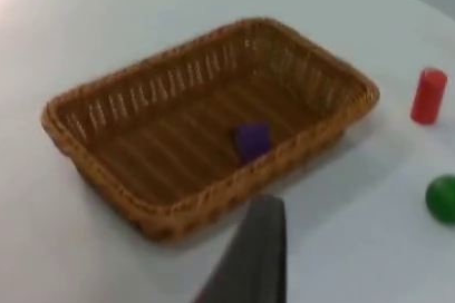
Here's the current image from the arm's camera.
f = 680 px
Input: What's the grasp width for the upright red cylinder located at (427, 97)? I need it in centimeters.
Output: 2.9 cm
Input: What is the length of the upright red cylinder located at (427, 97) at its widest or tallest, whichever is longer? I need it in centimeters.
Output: 6.5 cm
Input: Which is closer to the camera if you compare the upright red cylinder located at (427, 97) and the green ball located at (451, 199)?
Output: The green ball
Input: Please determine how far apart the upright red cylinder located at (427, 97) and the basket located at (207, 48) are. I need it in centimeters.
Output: 24.3 cm
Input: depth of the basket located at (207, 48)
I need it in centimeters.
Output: 74.3 cm
